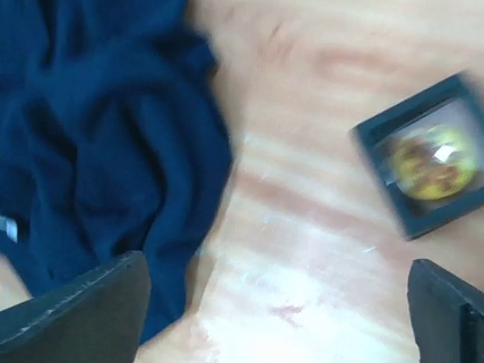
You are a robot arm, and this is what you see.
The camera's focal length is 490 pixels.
> Is the black square box at (439, 123) on the gripper's line, within 5 cm? Write 1 for yes and 0 for no.
0
> Say how far the tool tip is from the garment at (89, 180).
Around 21 cm, I'd say.
> please estimate depth for the black square box at (439, 123)
27 cm from the camera.
